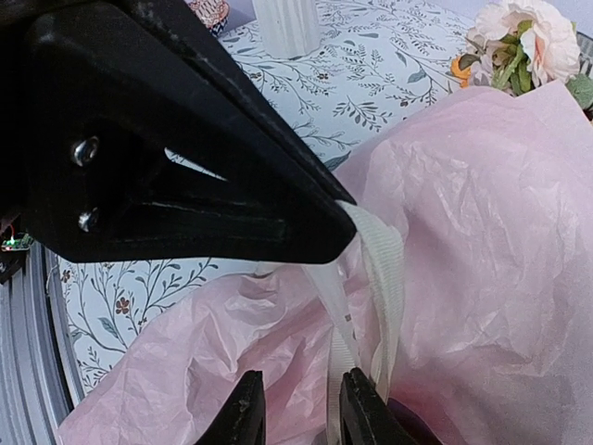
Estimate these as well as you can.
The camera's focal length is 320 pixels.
<question>Depth reading at pixel (375,273), in cm?</question>
<answer>7.6cm</answer>
<question>From the camera, how far is pixel (137,381), in cm?</question>
<answer>13.4cm</answer>
<question>what is the distance from camera to pixel (316,131) minus the distance to pixel (428,256)
Measure in cm.</question>
<answer>17.6cm</answer>
<question>So how far away from us is pixel (461,42) in this picture, in cm?</question>
<answer>37.0cm</answer>
